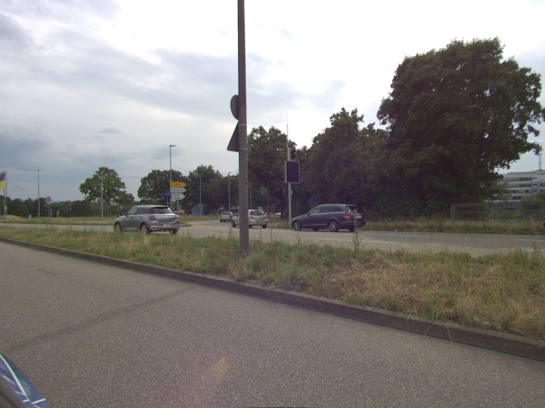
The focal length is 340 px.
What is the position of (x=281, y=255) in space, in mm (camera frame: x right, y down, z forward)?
(226, 1176, 8033)

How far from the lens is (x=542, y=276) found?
474cm

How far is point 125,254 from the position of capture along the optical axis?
33.2 feet

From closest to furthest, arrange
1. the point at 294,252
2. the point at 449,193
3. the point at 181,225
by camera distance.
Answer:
1. the point at 294,252
2. the point at 181,225
3. the point at 449,193

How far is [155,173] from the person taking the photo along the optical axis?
74.2 metres

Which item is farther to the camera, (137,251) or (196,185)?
(196,185)

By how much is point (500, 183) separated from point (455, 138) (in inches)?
327

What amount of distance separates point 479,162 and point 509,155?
1705 millimetres

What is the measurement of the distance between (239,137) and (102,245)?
6799 mm

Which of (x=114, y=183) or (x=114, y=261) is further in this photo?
(x=114, y=183)

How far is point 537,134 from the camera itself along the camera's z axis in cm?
2078

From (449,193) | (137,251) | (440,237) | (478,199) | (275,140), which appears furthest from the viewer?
(275,140)

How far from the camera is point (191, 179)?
8021 cm

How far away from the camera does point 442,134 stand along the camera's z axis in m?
20.9

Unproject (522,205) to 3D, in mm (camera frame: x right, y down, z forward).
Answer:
(13602, 96, 18178)

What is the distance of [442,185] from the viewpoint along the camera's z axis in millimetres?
22293

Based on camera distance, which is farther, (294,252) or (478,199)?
(478,199)

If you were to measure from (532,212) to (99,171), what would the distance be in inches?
2866

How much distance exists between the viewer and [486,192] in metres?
22.9

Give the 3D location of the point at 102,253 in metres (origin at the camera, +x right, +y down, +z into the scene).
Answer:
(-5.13, 1.47, 10.42)

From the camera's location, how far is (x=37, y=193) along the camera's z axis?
193 feet

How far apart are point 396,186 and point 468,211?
5.06 m

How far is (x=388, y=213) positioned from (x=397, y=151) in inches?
181
